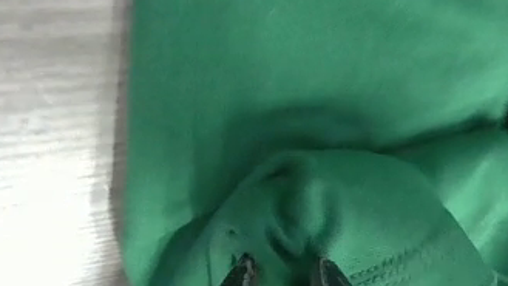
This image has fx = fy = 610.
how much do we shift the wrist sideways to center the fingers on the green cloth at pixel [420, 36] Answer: right 3.6 cm
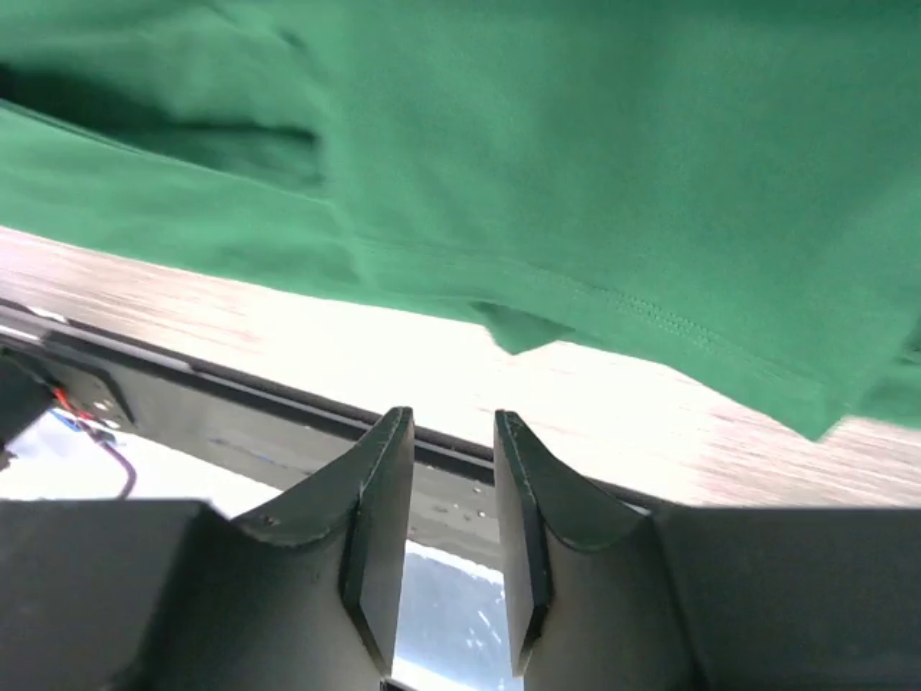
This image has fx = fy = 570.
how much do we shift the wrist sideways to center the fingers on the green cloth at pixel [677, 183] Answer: right 6.0 cm
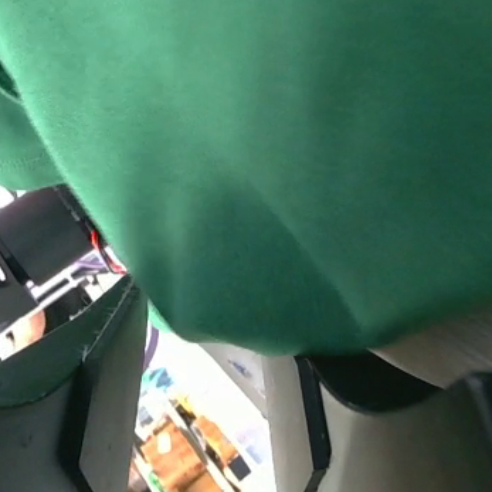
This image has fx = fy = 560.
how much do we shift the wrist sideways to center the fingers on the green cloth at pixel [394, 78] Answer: right 2.3 cm
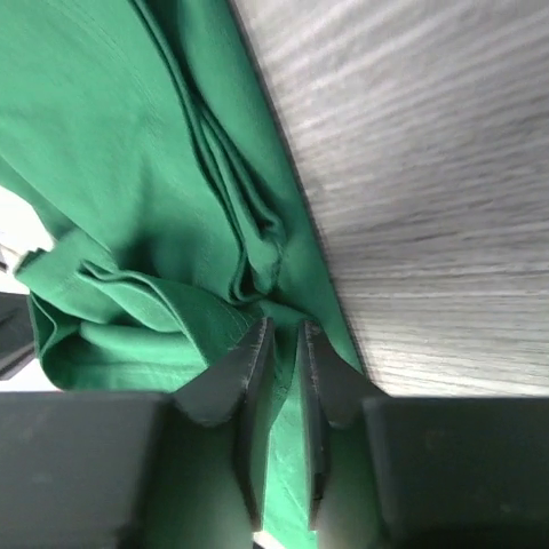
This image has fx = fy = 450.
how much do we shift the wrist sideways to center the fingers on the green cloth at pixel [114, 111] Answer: left 5.6 cm
